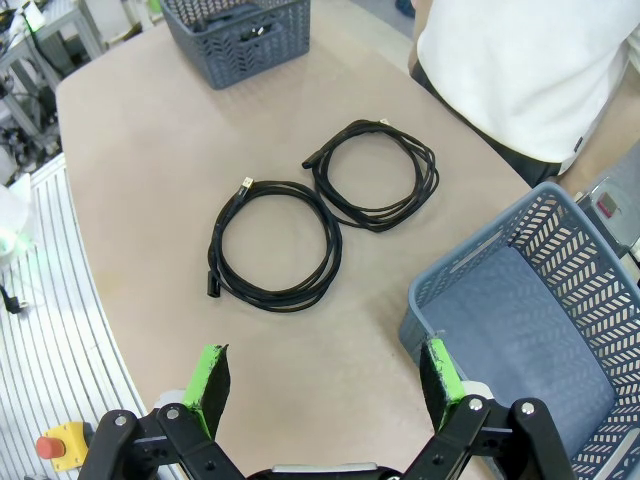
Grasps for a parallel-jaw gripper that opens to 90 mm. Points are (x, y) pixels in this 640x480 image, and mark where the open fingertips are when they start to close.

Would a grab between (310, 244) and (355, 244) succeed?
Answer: Yes

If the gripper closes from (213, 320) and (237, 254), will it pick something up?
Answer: No

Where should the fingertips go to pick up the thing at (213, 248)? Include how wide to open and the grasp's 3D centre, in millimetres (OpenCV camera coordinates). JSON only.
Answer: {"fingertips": [[195, 260], [249, 265]], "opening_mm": 72, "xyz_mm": [-121, 19, 435]}

